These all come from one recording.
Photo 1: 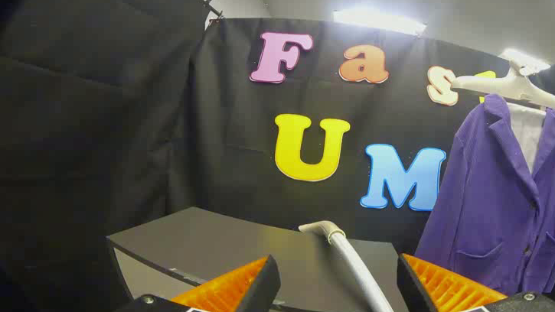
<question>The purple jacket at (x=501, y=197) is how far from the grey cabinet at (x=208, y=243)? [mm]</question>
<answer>~605 millimeters</answer>
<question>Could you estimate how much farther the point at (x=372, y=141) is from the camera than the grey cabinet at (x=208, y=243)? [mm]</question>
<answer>~537 millimeters</answer>
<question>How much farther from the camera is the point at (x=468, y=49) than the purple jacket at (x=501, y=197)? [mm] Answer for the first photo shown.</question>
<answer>~591 millimeters</answer>
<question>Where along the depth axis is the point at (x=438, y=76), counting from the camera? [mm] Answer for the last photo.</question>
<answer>~950 millimeters</answer>
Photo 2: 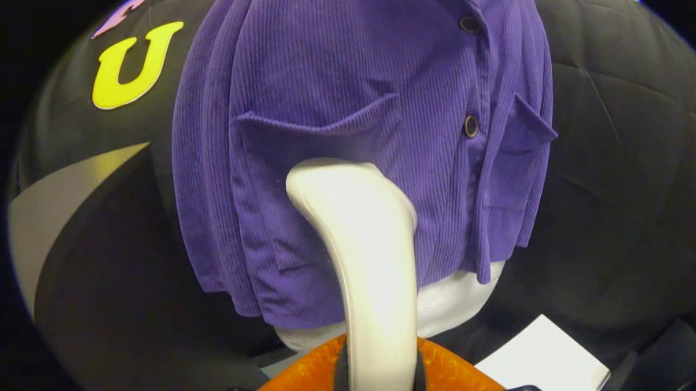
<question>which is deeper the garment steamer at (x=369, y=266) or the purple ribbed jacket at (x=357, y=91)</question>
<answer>the purple ribbed jacket</answer>
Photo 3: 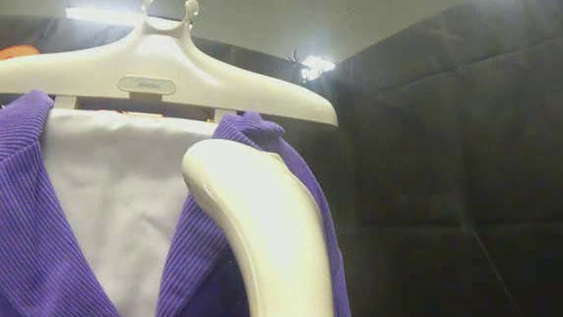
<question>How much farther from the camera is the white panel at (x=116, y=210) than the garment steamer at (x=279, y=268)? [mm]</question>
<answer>~93 millimeters</answer>
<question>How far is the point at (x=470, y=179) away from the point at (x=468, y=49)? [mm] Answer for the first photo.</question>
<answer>~1115 millimeters</answer>
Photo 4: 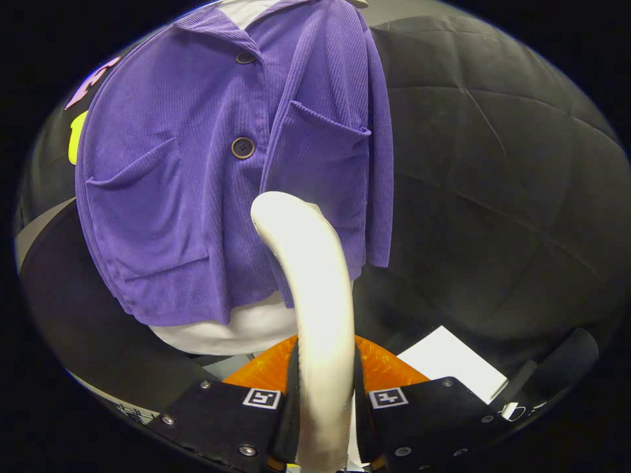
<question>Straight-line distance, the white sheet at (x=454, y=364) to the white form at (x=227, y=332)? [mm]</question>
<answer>~558 millimeters</answer>
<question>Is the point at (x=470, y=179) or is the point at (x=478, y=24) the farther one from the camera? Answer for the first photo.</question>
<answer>the point at (x=478, y=24)</answer>
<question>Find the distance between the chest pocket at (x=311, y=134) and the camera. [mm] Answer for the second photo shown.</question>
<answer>~168 millimeters</answer>
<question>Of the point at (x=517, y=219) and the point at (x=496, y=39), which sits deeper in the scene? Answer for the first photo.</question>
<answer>the point at (x=496, y=39)</answer>
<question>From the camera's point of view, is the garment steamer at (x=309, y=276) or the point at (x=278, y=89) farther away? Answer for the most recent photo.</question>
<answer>the point at (x=278, y=89)</answer>
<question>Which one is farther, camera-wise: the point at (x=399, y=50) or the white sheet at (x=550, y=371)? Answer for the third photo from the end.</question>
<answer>the white sheet at (x=550, y=371)</answer>
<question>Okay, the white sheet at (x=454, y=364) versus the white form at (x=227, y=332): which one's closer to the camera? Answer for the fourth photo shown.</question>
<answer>the white form</answer>
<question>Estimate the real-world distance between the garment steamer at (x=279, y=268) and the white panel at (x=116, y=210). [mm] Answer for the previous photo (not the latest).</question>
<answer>~150 millimeters</answer>
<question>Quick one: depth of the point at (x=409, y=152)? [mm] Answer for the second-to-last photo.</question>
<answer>~717 millimeters</answer>
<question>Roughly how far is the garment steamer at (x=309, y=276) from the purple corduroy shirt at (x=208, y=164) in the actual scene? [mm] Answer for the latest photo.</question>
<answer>~142 millimeters</answer>
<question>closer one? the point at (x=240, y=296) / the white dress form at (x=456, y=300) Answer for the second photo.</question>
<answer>the point at (x=240, y=296)</answer>
